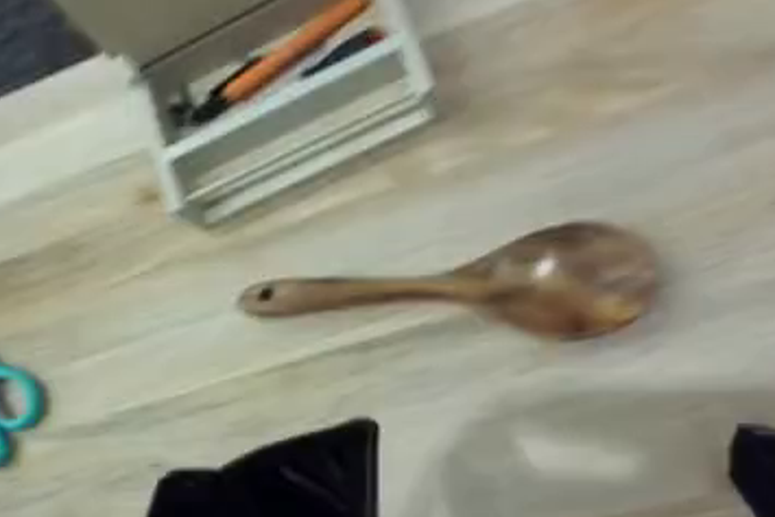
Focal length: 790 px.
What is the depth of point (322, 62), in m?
0.53
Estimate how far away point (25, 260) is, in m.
0.60
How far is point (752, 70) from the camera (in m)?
0.45
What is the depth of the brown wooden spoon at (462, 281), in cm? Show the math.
True size ~ 23.5 cm
Edge pixels: (273, 281), (656, 281)
Size in pixels = 656 - 273 = 383 px
Distance = focal length * true size / size in pixels = 790 * 23.5 / 383 = 48.5 cm
